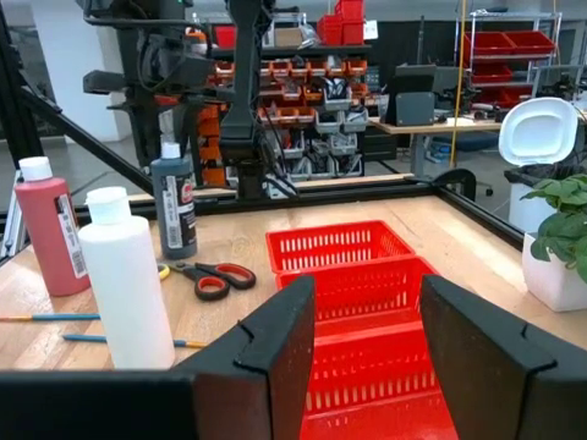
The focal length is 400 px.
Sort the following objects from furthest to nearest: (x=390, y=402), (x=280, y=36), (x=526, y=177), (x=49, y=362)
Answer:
(x=280, y=36) > (x=526, y=177) > (x=49, y=362) > (x=390, y=402)

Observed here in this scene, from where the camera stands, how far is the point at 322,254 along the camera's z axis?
490 millimetres

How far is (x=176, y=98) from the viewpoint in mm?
531

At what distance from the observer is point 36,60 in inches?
167.14

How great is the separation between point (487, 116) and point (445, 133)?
1.604 ft

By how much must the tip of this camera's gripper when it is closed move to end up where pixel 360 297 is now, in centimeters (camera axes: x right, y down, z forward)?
(5.0, 6.2, 30.0)

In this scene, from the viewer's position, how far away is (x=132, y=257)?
12.30 inches

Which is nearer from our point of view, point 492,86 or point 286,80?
point 286,80

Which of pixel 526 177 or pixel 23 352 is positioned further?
pixel 526 177

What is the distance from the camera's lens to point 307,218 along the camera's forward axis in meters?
0.70

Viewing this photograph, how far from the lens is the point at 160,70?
487 millimetres

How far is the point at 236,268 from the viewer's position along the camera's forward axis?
508 mm

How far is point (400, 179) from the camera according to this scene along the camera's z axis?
0.83m

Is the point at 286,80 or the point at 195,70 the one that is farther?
the point at 286,80

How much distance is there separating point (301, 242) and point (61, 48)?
15.605ft

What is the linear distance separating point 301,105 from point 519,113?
3.766ft

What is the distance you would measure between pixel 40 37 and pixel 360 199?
4.68m

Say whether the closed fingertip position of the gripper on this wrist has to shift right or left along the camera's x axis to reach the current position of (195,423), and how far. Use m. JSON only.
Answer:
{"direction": "left", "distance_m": 0.029}

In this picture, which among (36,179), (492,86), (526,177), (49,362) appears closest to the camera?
(49,362)

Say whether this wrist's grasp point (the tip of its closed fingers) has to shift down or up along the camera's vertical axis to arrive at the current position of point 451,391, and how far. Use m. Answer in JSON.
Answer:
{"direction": "down", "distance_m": 0.018}

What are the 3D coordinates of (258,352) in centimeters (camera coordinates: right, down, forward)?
(-0.5, 2.1, 6.4)

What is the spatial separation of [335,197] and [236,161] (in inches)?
7.79

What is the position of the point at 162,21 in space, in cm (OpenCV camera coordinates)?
(-15.2, -23.2, 47.3)

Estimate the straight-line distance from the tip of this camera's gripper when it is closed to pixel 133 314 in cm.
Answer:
27.0

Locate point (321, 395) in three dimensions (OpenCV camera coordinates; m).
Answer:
(0.021, 0.131, 0.292)

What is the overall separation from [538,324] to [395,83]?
198.5 cm

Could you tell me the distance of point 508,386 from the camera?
0.198ft
